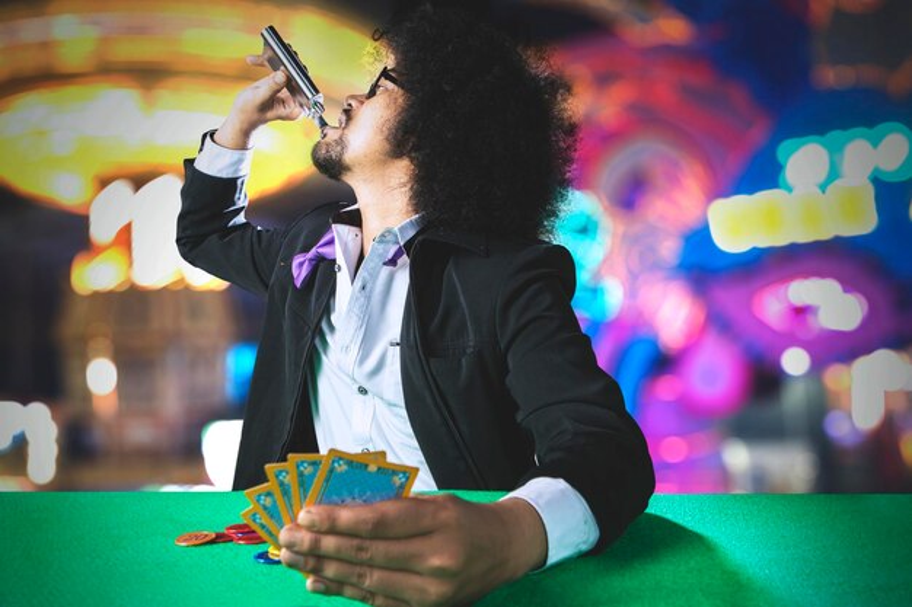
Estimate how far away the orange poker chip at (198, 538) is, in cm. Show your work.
Endpoints: (174, 541), (216, 536)
Actual span ~ 4.4 cm
Apparent span = sqrt((216 - 174)**2 + (541 - 536)**2) = 42 px
Focal length ~ 880 px
Depth = focal length * actual span / apparent span = 880 * 4.4 / 42 = 92.2 cm
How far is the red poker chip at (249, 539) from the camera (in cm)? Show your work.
Endpoints: (233, 539), (264, 539)
Actual span ~ 3.2 cm
Apparent span = 264 - 233 = 31 px
Depth = focal length * actual span / apparent span = 880 * 3.2 / 31 = 90.8 cm
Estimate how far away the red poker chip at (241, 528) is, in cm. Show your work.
Endpoints: (225, 531), (254, 529)
Actual span ~ 3.2 cm
Apparent span = sqrt((254 - 225)**2 + (531 - 529)**2) = 29 px
Depth = focal length * actual span / apparent span = 880 * 3.2 / 29 = 97.1 cm
